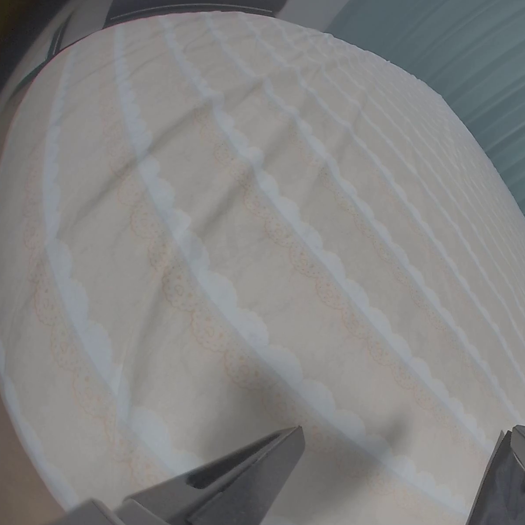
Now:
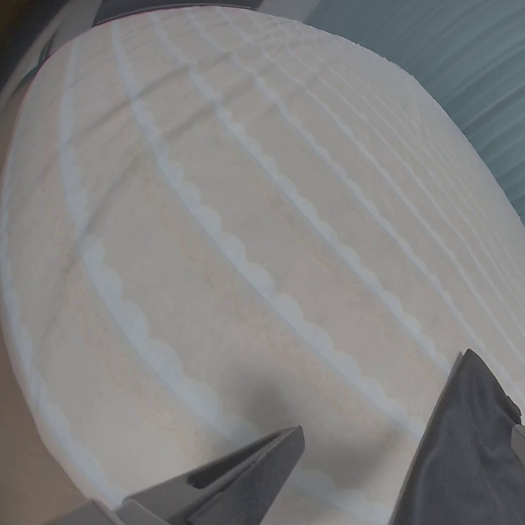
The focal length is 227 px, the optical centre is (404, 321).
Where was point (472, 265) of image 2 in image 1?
[510, 332]
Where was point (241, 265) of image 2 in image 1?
[329, 419]
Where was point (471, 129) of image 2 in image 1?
[493, 151]
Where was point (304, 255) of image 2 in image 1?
[383, 386]
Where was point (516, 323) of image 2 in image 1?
out of view
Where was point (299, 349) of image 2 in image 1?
[389, 485]
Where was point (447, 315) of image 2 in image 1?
[493, 400]
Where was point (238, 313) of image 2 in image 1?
[335, 471]
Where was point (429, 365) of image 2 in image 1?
[480, 456]
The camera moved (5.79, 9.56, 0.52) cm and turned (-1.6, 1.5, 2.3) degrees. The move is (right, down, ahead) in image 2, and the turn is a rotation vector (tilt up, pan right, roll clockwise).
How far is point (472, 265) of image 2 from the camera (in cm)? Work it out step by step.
Same point in image 1: (510, 332)
Lens distortion: too large to triangulate
Estimated depth ≈ 36.6 cm
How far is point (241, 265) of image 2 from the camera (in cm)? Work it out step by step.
Same point in image 1: (329, 419)
Lens distortion: too large to triangulate
Estimated depth ≈ 12.6 cm
